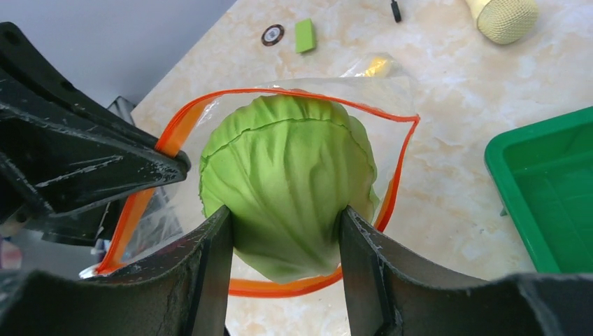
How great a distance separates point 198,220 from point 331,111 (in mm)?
326

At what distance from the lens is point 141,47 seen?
57.3cm

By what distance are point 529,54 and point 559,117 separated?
0.401 feet

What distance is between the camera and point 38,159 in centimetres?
16.6

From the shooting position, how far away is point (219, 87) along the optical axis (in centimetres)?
48.5

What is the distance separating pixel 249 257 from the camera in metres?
0.138

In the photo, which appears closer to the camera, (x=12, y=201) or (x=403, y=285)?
(x=403, y=285)

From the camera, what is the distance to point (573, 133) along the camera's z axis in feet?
0.706

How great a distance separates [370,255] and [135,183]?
15.4 centimetres

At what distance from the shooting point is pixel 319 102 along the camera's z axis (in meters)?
0.134

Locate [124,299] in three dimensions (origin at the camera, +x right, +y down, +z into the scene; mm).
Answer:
(-28, 21, 48)

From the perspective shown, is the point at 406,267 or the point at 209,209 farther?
the point at 209,209

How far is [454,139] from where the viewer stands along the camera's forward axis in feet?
0.980

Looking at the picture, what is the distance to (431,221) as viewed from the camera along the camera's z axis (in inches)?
11.10

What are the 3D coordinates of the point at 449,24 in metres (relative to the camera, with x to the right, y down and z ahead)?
(0.176, -0.167, 0.345)

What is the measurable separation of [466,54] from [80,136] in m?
0.357

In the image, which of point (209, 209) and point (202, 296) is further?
point (209, 209)
